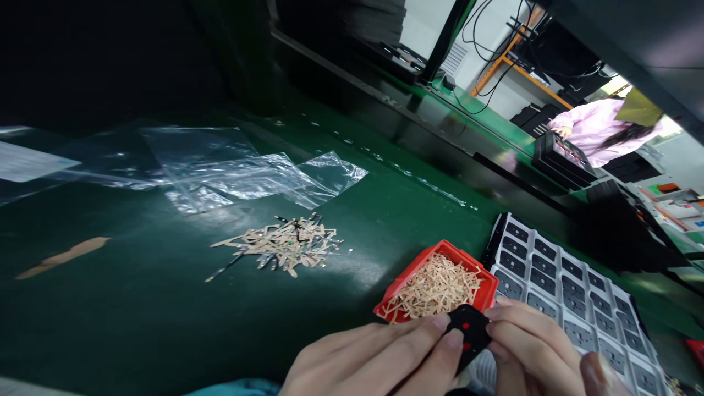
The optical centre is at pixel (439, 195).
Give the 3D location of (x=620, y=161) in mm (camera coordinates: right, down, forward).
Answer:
(2514, -634, 2398)

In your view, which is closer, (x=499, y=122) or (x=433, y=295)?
(x=433, y=295)

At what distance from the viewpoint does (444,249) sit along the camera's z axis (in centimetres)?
29.7

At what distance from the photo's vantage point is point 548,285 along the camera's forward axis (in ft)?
1.223

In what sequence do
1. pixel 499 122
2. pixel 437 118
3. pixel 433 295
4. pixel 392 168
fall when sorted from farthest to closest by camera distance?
pixel 499 122 > pixel 437 118 > pixel 392 168 > pixel 433 295

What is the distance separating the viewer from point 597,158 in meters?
1.024

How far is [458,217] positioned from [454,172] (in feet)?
2.267

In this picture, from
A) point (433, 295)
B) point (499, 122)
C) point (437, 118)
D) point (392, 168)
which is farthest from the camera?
point (499, 122)

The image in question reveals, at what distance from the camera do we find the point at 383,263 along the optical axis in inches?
10.31

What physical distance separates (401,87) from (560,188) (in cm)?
99.5

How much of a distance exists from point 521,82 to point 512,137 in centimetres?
183.6

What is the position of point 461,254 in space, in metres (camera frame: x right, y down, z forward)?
(0.035, 0.119, 0.262)

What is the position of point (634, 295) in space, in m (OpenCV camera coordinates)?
(0.570, 0.388, 0.502)

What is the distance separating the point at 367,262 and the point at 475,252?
0.206 meters

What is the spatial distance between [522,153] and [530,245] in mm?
671

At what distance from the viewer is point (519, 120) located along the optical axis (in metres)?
2.552

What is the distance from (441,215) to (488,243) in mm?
134

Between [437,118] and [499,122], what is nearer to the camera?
[437,118]

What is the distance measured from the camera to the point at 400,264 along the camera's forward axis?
0.276 metres

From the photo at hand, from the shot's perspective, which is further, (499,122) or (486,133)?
(499,122)

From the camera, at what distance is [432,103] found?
0.795m

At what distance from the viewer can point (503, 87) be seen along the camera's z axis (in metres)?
2.211

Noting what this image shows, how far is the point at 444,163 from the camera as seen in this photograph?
1.007m
